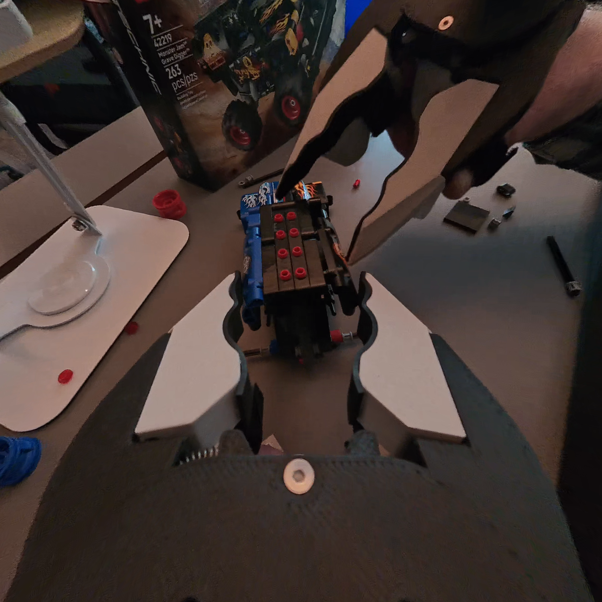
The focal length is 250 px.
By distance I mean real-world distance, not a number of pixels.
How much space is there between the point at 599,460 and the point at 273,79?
0.423 metres

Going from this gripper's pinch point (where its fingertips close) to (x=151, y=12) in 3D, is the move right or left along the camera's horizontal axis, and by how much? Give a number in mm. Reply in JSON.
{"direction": "left", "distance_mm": 113}

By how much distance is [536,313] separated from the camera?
20.0 centimetres

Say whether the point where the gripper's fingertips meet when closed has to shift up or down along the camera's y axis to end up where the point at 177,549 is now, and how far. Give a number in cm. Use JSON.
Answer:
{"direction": "down", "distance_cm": 5.5}

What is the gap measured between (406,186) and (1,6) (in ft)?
0.767

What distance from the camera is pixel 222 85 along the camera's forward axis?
0.255 metres

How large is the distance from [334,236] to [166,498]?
0.446ft

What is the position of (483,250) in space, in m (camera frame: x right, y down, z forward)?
(0.170, -0.047, 0.235)

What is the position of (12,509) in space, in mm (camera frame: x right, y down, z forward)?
(-191, 138, 167)

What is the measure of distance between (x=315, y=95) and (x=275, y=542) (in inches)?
17.56

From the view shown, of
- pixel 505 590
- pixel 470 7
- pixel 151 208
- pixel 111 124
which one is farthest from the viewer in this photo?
pixel 111 124

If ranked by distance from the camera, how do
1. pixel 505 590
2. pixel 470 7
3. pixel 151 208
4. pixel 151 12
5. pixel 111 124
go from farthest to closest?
pixel 111 124
pixel 151 208
pixel 151 12
pixel 470 7
pixel 505 590

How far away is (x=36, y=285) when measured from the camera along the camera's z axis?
0.815ft

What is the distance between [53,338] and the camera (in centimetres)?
22.7

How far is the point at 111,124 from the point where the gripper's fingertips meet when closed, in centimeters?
51.9

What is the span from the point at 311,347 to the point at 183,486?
0.104m

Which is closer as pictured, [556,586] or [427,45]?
[556,586]

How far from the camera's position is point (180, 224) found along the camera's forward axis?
287 mm

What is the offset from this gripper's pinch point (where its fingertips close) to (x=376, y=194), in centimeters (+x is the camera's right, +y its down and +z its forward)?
(8.5, -10.6, 13.5)

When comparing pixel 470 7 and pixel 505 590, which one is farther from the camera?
pixel 470 7

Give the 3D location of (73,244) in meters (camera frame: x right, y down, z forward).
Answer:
(-0.256, -0.064, 0.284)

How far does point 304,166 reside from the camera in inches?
6.69

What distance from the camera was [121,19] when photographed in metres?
0.195

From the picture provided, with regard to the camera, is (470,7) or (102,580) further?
(470,7)

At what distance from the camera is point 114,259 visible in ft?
0.881

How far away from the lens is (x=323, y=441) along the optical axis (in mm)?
170

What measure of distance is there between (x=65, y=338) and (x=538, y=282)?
0.414 meters
